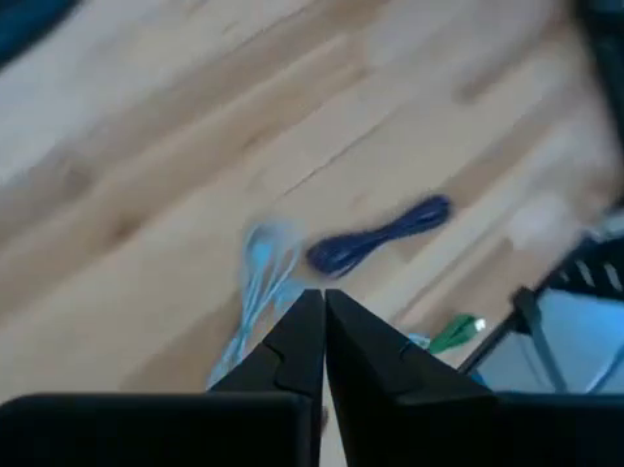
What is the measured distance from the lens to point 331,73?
1.279 feet

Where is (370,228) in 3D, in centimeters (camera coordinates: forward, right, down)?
(42.0, 5.7, -0.5)

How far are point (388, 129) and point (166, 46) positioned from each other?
0.713 ft

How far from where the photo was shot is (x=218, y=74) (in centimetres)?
34.4

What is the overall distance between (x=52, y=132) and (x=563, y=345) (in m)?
0.64

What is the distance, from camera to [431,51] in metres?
0.44

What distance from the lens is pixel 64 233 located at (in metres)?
0.30

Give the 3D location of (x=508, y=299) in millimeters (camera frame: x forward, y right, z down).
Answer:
(514, 233, 79)

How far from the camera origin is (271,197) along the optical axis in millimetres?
372

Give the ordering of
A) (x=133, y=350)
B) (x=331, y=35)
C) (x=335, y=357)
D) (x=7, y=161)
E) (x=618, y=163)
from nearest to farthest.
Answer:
(x=335, y=357)
(x=7, y=161)
(x=133, y=350)
(x=331, y=35)
(x=618, y=163)

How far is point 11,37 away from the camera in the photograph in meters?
0.28

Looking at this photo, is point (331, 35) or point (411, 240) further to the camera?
point (411, 240)

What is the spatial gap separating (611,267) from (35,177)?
760 millimetres

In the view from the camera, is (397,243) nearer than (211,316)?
No

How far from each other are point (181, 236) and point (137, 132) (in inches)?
3.48

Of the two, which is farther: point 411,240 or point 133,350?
point 411,240

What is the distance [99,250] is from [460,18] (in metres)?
0.42

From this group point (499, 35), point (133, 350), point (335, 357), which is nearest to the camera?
point (335, 357)

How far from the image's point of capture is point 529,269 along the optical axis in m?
0.53

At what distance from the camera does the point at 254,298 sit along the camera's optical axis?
1.213ft

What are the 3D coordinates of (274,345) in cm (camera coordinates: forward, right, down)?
(7.3, -0.7, 2.0)

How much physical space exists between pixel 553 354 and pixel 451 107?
35.6 centimetres

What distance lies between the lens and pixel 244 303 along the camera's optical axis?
36.7cm
